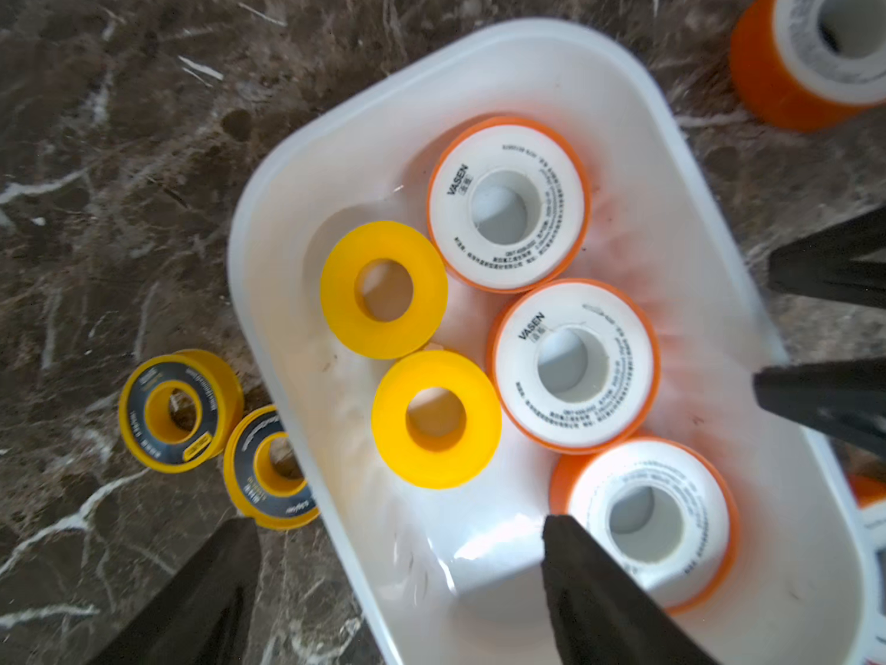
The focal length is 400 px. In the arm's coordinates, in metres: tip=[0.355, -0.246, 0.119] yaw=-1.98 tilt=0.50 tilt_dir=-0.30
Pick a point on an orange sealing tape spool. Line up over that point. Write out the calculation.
Orange sealing tape spool: pixel (679, 518)
Where the gripper would land: (409, 436)
Offset right in the image ~ 0.118 m
Offset up in the image ~ -0.033 m
Image right, in the arm's axes = (cos(yaw), sin(yaw)) = (cos(-1.98), sin(-1.98)) = (-0.398, -0.917)
Image up, in the arm's axes = (-sin(yaw), cos(yaw)) = (0.917, -0.398)
Move = offset right * image right + offset up * image up = 0.118 * (-0.398, -0.917) + (-0.033) * (0.917, -0.398) = (-0.077, -0.095) m
Target = tip + move = (0.355, -0.246) + (-0.077, -0.095) = (0.278, -0.341) m
Length of the move = sqrt((-0.077)**2 + (-0.095)**2) = 0.122 m
Lined up to begin with (within 0.02 m)? 0.122 >= 0.02, so no
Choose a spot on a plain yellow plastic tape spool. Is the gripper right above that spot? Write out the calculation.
Plain yellow plastic tape spool: pixel (376, 243)
Where the gripper would land: (409, 436)
Offset right in the image ~ -0.014 m
Offset up in the image ~ 0.080 m
Image right, in the arm's axes = (cos(yaw), sin(yaw)) = (cos(-1.98), sin(-1.98)) = (-0.398, -0.917)
Image up, in the arm's axes = (-sin(yaw), cos(yaw)) = (0.917, -0.398)
Move = offset right * image right + offset up * image up = -0.014 * (-0.398, -0.917) + 0.080 * (0.917, -0.398) = (0.079, -0.019) m
Target = tip + move = (0.355, -0.246) + (0.079, -0.019) = (0.434, -0.265) m
Length of the move = sqrt(0.079**2 + (-0.019)**2) = 0.081 m
Lined up (within 0.02 m)? 0.081 >= 0.02, so no
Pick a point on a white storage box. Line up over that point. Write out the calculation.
White storage box: pixel (439, 553)
Where the gripper would land: (409, 436)
Offset right in the image ~ 0.014 m
Offset up in the image ~ -0.063 m
Image right, in the arm's axes = (cos(yaw), sin(yaw)) = (cos(-1.98), sin(-1.98)) = (-0.398, -0.917)
Image up, in the arm's axes = (-sin(yaw), cos(yaw)) = (0.917, -0.398)
Move = offset right * image right + offset up * image up = 0.014 * (-0.398, -0.917) + (-0.063) * (0.917, -0.398) = (-0.063, 0.012) m
Target = tip + move = (0.355, -0.246) + (-0.063, 0.012) = (0.292, -0.234) m
Length of the move = sqrt((-0.063)**2 + 0.012**2) = 0.064 m
Lined up to begin with (within 0.02 m)? 0.064 >= 0.02, so no
